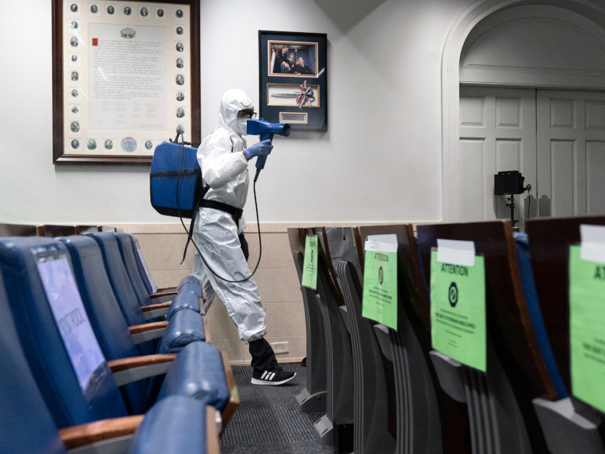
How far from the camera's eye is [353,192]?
393 cm

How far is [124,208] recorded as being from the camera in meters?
3.71

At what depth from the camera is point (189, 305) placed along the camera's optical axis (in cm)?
160

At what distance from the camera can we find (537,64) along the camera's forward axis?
431 centimetres

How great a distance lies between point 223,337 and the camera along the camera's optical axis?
146 inches

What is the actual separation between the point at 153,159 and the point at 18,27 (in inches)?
58.2

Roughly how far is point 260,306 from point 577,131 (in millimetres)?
3105

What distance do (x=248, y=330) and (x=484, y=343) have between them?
7.77ft

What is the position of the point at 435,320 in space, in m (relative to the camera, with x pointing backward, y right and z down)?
(-0.87, 0.21, 0.15)

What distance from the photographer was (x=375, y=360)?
4.99 ft

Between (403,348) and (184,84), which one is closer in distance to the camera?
(403,348)

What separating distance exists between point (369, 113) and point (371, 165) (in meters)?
0.38

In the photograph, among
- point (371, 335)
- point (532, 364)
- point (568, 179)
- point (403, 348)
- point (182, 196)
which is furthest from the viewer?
point (568, 179)

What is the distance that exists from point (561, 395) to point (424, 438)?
538 mm

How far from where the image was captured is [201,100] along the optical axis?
376 centimetres

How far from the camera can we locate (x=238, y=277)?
303 cm

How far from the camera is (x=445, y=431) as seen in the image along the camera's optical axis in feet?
3.63

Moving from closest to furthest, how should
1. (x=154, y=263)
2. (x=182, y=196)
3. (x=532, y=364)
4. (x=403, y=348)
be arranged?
1. (x=532, y=364)
2. (x=403, y=348)
3. (x=182, y=196)
4. (x=154, y=263)

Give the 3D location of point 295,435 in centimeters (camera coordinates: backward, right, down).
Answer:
(-221, -3, 84)

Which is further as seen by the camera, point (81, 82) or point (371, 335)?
point (81, 82)

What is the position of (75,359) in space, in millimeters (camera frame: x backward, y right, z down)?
(-807, -325, 190)

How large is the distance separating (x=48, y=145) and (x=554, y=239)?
3.68m
